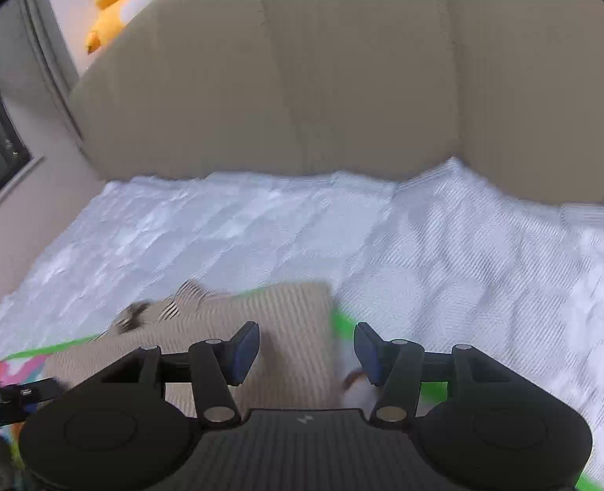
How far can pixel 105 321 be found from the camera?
0.280 metres

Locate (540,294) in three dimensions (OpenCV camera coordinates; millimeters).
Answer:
(178, 34, 162)

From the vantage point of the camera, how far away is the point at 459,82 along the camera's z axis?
19.8 cm

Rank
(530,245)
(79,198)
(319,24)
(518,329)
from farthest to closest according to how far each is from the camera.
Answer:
(79,198)
(319,24)
(530,245)
(518,329)

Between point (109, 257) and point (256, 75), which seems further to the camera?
point (109, 257)

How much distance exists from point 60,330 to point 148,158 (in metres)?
0.379

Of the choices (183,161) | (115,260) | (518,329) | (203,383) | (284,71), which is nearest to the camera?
(203,383)

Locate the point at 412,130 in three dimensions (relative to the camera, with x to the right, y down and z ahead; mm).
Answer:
(105, -112, 253)

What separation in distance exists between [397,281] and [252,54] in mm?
286

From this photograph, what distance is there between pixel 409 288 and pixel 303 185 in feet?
0.661

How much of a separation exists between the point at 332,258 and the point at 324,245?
20 millimetres

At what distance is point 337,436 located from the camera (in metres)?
0.048

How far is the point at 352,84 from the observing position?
0.253 meters

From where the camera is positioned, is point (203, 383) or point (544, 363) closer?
point (203, 383)

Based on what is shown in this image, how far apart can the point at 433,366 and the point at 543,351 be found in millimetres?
131

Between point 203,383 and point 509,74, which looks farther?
point 509,74

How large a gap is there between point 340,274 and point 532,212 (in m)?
0.204

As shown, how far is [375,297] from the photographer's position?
0.213 meters

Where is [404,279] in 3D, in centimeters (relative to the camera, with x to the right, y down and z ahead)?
(7.9, 2.5, 21.5)

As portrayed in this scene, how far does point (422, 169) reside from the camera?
0.273 meters

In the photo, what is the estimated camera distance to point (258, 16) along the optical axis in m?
0.244

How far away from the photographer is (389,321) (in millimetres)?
194

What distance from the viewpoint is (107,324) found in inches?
10.90
